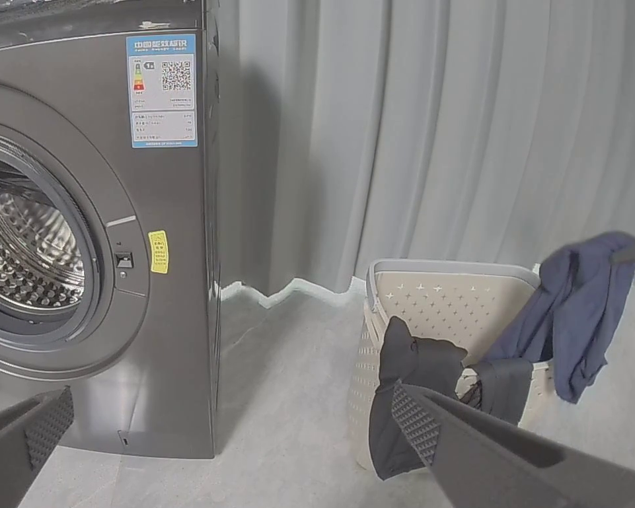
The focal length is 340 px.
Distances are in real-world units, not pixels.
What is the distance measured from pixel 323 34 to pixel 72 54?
30.25 inches

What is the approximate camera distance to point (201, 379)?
47.2 centimetres

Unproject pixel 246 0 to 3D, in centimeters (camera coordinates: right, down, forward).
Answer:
(-15.0, -64.7, 72.4)

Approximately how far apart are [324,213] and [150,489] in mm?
851

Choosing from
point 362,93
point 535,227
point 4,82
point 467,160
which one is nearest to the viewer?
point 4,82

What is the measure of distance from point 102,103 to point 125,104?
2.5cm

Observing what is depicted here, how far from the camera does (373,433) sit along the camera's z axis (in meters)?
0.50

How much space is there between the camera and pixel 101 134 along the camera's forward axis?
28.2 centimetres

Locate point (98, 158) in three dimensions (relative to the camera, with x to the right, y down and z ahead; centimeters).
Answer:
(-22.3, -9.8, 29.5)

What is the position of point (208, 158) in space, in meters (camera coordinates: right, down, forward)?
(-0.112, -0.101, 0.338)

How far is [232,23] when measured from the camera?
2.419ft

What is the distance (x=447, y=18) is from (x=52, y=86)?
1.01m

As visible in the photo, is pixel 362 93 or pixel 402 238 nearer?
pixel 362 93

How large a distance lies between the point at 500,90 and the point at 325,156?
638mm

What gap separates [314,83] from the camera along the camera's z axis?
0.90m

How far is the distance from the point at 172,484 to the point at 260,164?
30.97 inches

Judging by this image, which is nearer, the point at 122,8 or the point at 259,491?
the point at 122,8

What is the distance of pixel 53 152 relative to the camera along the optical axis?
283mm

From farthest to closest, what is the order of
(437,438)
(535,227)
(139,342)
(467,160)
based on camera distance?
(535,227) → (467,160) → (139,342) → (437,438)

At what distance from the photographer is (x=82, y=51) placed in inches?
9.32

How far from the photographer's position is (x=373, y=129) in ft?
3.06

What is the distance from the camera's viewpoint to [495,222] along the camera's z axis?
121.3cm

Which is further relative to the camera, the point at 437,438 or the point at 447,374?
the point at 447,374
